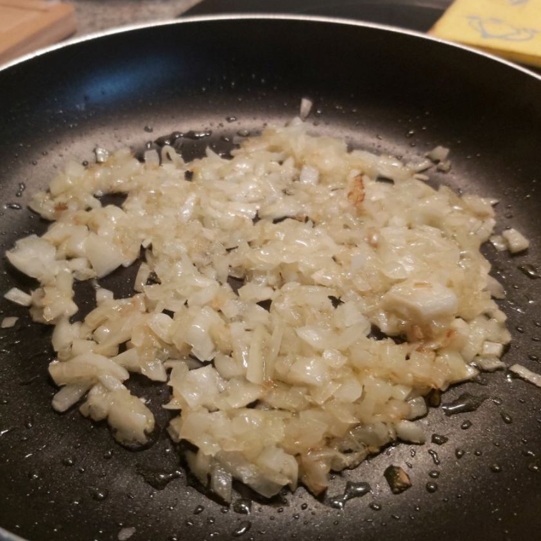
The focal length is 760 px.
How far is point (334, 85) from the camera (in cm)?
33.2
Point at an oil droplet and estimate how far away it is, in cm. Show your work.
Pixel: (464, 404)
Opposite edges: (443, 411), (486, 397)
Apparent size = sqrt((486 - 443)**2 + (411 - 397)**2) = 45 px
True size ~ 1.4 cm
Distance = focal length * true size / apparent size = 760 * 1.4 / 45 = 23.6 cm
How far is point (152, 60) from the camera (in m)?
0.33
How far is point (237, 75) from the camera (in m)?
0.33
